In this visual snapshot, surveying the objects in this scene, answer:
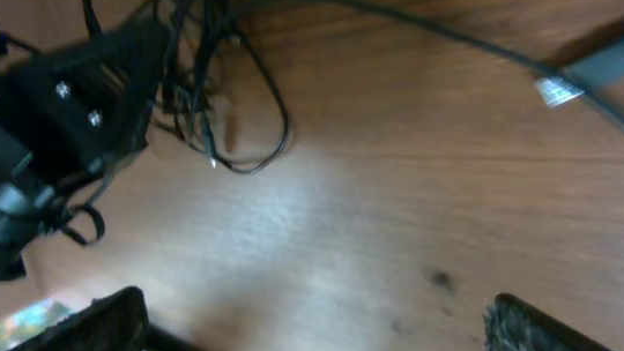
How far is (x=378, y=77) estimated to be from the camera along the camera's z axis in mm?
202

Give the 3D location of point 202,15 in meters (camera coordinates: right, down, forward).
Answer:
(-0.078, -0.115, 0.269)

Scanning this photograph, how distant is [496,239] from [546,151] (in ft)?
0.170

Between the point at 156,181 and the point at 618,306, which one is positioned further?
the point at 156,181

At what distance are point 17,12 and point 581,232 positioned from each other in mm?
618

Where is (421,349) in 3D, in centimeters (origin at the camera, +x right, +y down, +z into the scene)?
(7.2, 11.4, 24.3)

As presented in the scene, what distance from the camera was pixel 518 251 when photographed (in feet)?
0.608

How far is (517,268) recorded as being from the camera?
0.188m

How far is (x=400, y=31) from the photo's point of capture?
187mm

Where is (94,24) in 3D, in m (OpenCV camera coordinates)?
(-0.202, -0.140, 0.349)

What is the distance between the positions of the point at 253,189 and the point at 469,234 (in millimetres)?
164

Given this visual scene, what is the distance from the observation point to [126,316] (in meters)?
0.086

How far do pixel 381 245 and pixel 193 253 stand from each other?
226 mm

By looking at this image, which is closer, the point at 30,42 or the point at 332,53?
the point at 332,53

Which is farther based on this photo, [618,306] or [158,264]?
[158,264]

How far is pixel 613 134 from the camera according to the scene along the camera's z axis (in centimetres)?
14.7

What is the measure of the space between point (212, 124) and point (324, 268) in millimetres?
144

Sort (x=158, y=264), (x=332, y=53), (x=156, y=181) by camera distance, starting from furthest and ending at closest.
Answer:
(x=158, y=264) → (x=156, y=181) → (x=332, y=53)

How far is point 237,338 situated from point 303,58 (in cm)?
29.6

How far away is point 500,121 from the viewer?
0.172 metres

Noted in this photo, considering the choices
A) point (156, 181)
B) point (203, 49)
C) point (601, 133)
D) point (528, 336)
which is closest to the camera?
point (528, 336)

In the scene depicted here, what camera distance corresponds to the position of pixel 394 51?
0.192m

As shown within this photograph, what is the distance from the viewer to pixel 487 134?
17.7cm
